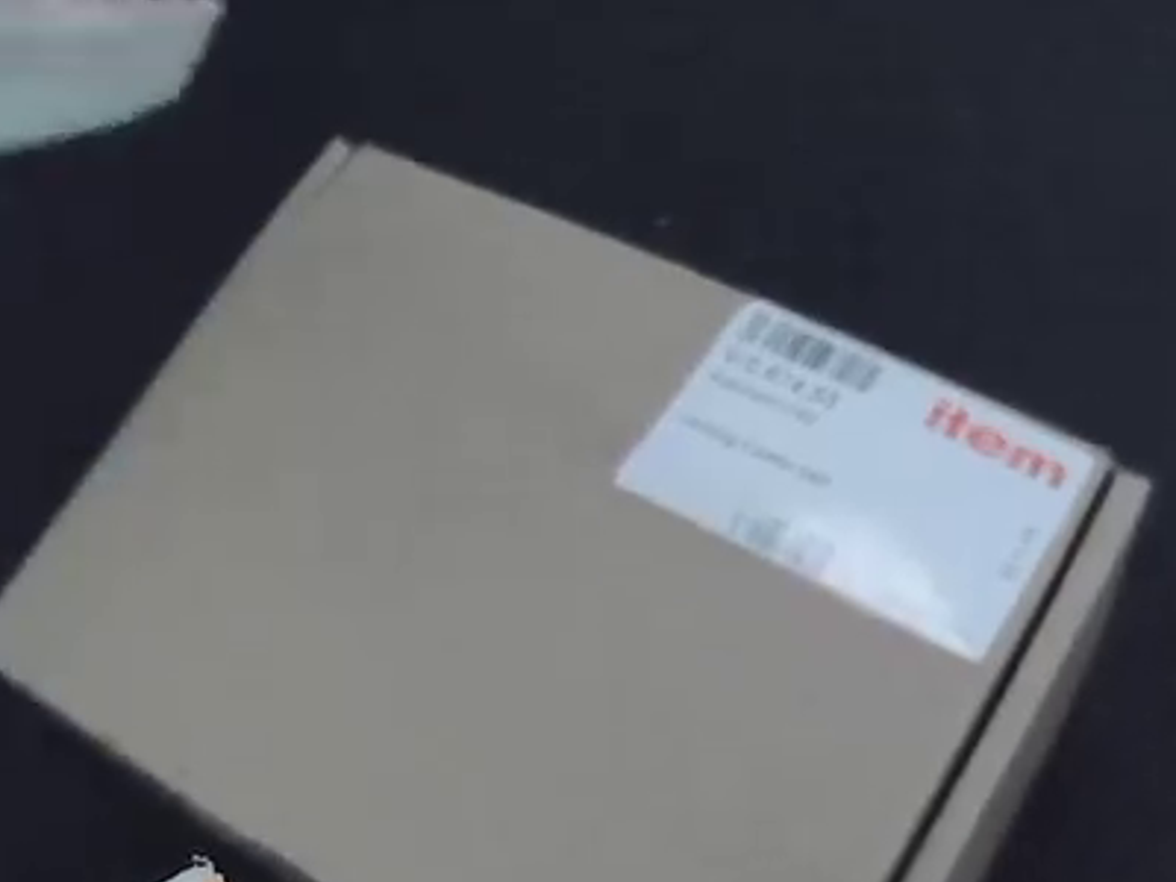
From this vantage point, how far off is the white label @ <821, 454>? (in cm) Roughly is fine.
About 27 cm from the camera.
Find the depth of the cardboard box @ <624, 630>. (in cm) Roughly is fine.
Somewhere near 26 cm.
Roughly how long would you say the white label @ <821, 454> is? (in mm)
I make the white label @ <821, 454> about 67 mm.
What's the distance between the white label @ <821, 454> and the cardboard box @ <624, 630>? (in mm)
Around 44 mm.
